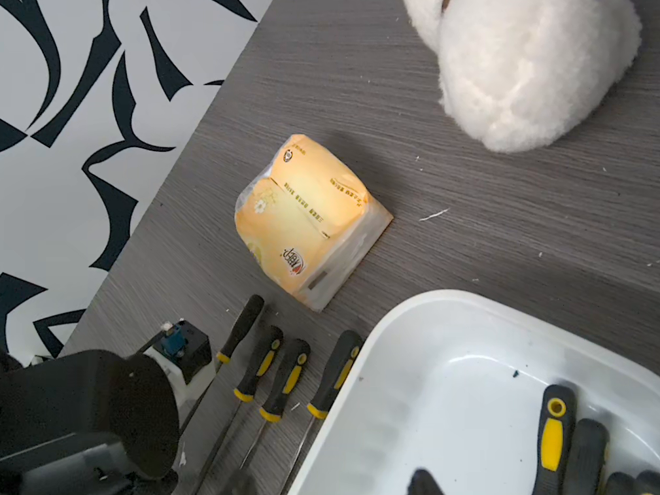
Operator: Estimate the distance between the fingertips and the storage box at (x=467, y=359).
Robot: I estimate 18.8cm.
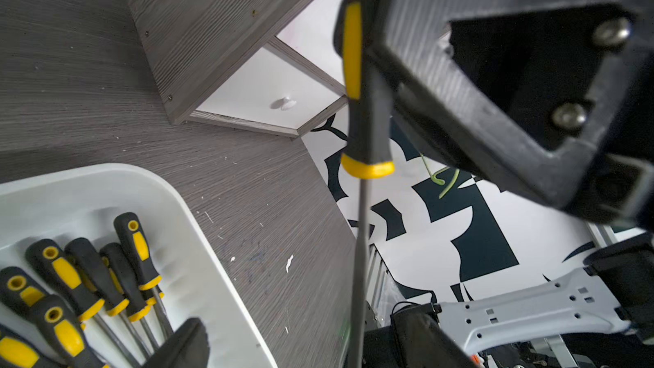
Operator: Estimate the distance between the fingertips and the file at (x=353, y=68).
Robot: I estimate 8.1cm.
